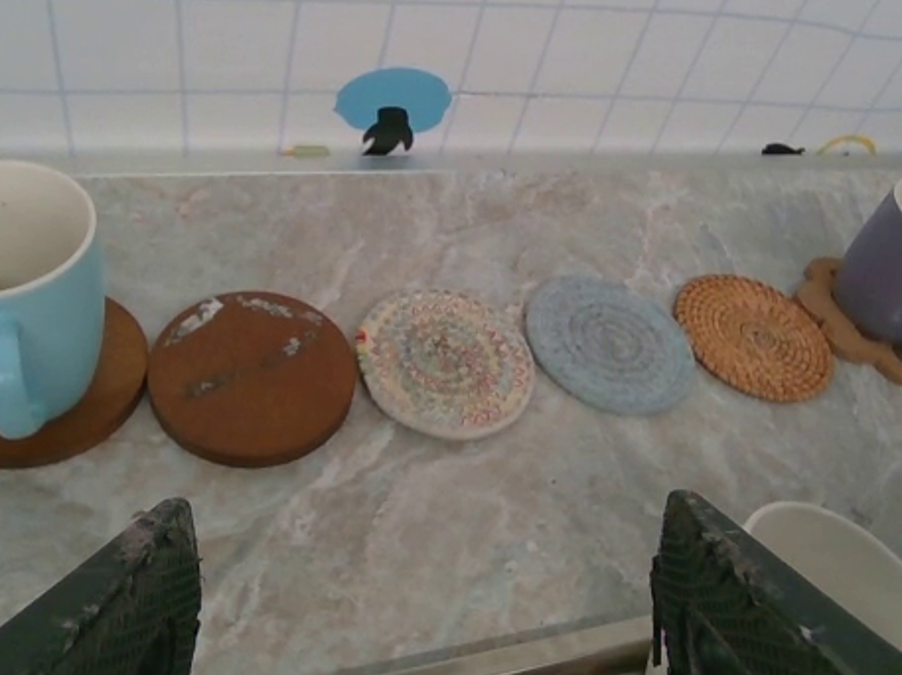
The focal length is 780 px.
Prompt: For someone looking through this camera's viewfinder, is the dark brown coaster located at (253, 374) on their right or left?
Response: left

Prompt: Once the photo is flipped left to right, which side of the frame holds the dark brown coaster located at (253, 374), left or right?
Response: right

